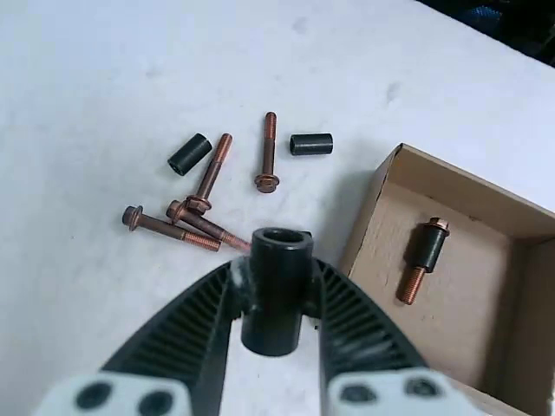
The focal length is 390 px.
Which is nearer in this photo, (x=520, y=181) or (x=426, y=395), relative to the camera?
(x=426, y=395)

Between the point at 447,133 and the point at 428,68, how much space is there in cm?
7.5

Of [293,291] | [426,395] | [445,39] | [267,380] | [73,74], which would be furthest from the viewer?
[445,39]

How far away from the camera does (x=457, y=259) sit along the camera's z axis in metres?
0.338

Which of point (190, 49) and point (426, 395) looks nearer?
point (426, 395)

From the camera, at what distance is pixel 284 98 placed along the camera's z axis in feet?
1.203

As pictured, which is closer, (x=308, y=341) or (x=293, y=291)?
(x=293, y=291)

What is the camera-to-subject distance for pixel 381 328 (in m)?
0.096

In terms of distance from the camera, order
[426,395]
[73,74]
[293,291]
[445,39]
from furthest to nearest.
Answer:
[445,39]
[73,74]
[293,291]
[426,395]

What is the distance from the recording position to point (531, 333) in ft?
1.005

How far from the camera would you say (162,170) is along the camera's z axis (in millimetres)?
323

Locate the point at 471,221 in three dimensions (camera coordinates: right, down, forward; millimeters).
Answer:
(166, 12, 351)

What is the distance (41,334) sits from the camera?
0.871 ft

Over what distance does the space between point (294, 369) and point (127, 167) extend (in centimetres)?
20.4

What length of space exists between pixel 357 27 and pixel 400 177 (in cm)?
17.9

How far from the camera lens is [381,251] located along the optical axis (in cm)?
32.8

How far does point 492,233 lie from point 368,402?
32.5 centimetres

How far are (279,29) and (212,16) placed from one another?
2.67 inches

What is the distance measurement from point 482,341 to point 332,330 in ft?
0.917

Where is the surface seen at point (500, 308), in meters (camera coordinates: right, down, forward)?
(0.181, 0.084, 0.330)

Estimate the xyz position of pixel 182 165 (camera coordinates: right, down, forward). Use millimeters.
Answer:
(-82, -35, 312)

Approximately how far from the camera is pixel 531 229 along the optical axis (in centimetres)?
32.8

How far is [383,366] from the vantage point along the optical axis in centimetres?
8.4
